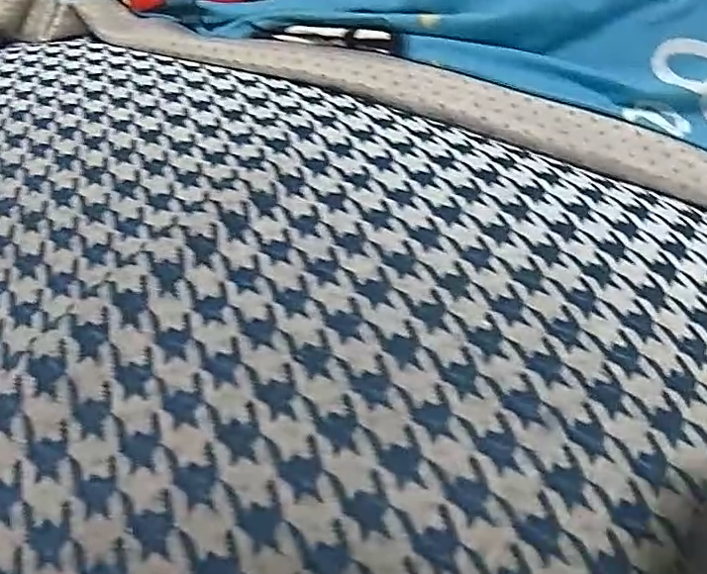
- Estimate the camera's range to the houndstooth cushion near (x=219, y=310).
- Close to 278 millimetres.
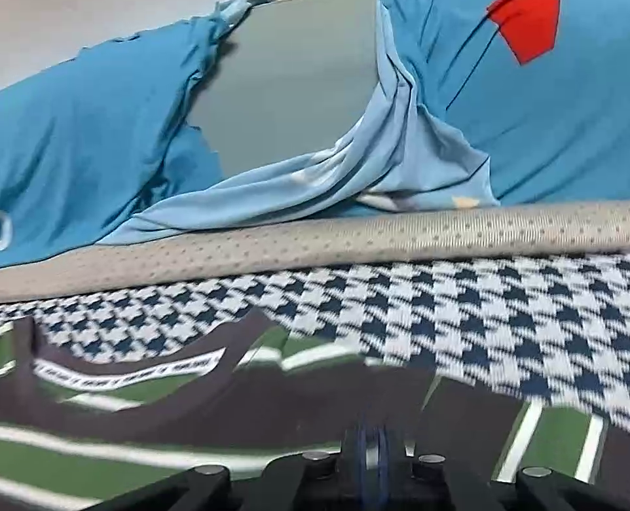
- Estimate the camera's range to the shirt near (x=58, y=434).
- Close to 212 millimetres.
